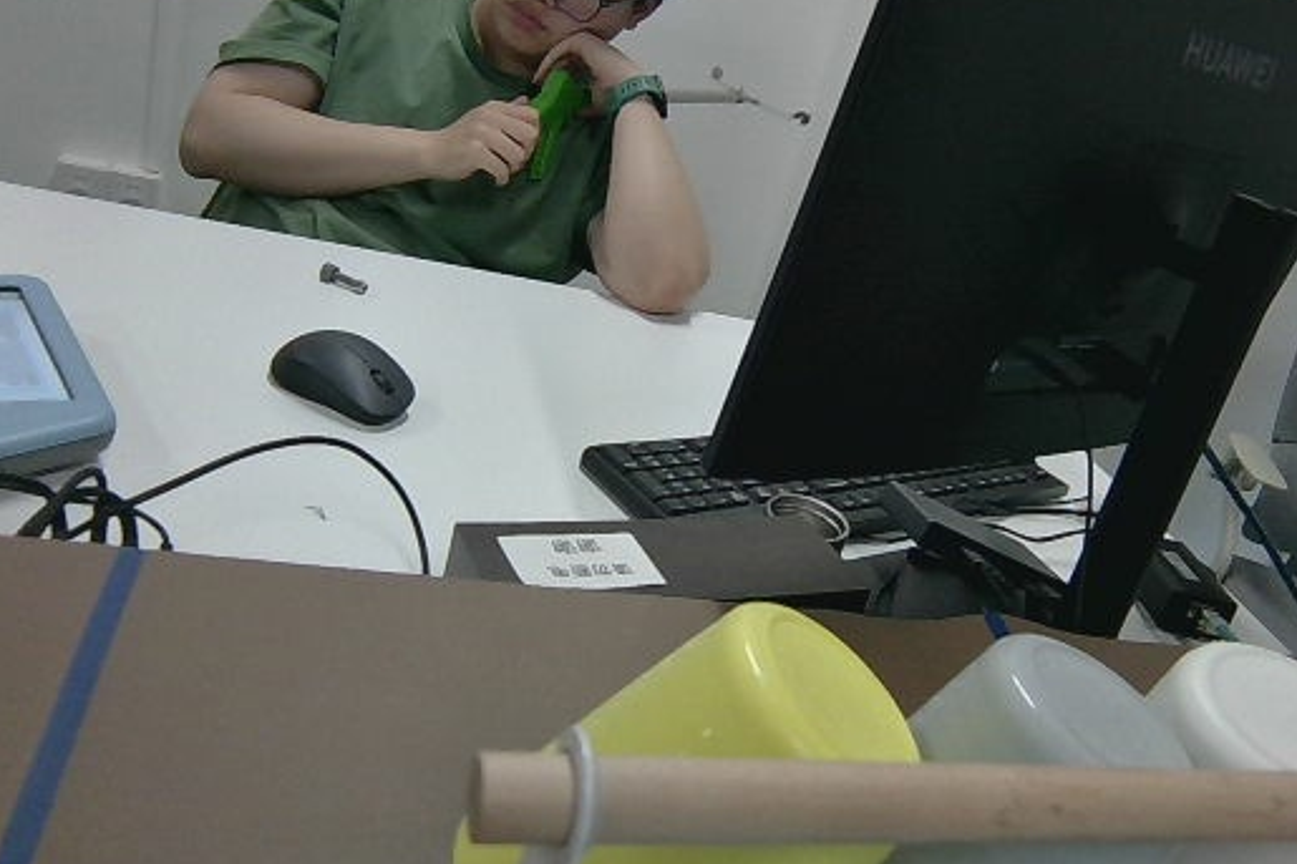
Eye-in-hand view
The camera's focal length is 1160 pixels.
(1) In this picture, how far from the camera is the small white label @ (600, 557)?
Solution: About 62.3 cm from the camera.
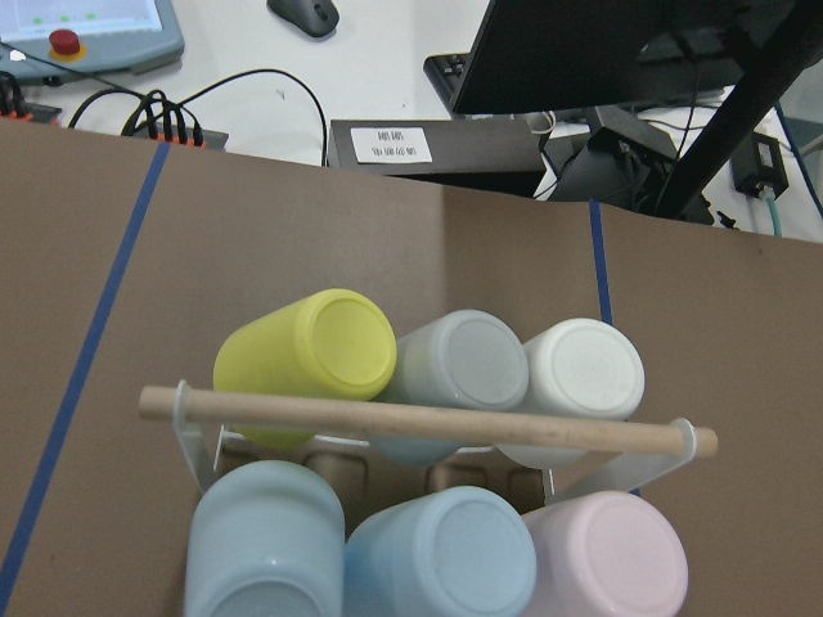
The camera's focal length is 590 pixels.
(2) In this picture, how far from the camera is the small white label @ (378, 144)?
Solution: About 61.4 cm from the camera.
